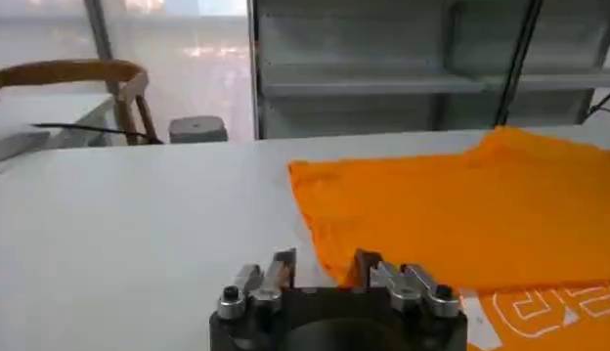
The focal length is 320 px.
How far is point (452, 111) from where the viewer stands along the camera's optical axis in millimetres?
1559

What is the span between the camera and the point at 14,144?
0.45 m

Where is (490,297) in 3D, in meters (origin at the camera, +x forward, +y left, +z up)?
(0.238, -0.139, -0.092)

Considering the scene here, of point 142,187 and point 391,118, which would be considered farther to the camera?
point 391,118

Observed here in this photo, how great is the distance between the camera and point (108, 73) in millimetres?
1432

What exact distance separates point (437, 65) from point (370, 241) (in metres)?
1.55

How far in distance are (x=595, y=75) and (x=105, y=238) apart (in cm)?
201.4

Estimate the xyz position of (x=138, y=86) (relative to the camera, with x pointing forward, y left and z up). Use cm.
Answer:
(124.8, 64.3, 34.3)

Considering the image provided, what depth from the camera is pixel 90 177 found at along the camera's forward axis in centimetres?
40.3

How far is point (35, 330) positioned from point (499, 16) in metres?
1.55

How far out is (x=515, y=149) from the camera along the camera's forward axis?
49.0 centimetres

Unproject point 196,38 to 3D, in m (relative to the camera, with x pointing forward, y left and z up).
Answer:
(1.591, 0.536, 0.673)

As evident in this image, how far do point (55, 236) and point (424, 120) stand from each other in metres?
1.68

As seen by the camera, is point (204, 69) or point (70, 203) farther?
point (204, 69)

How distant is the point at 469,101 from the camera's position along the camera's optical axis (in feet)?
4.69

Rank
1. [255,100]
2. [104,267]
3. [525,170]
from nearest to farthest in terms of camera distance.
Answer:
[104,267], [525,170], [255,100]

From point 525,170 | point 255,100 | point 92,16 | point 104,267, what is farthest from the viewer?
point 92,16

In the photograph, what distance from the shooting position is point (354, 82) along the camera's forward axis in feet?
4.06

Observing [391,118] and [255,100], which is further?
[391,118]

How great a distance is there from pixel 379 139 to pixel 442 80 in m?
0.97

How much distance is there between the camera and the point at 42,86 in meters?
1.47

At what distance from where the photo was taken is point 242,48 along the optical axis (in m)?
1.63

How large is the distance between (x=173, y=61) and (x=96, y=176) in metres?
1.41
